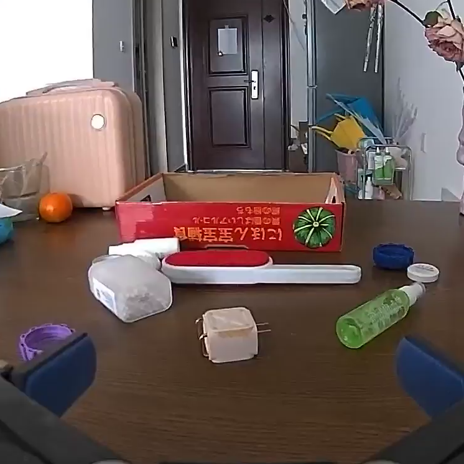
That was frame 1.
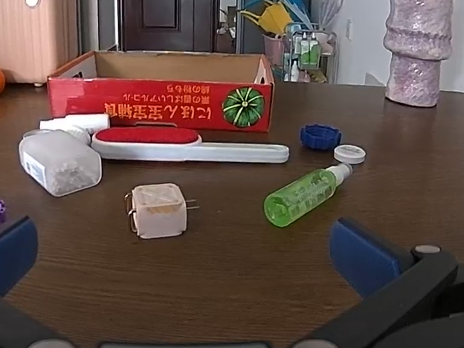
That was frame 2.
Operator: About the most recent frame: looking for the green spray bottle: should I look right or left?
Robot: right
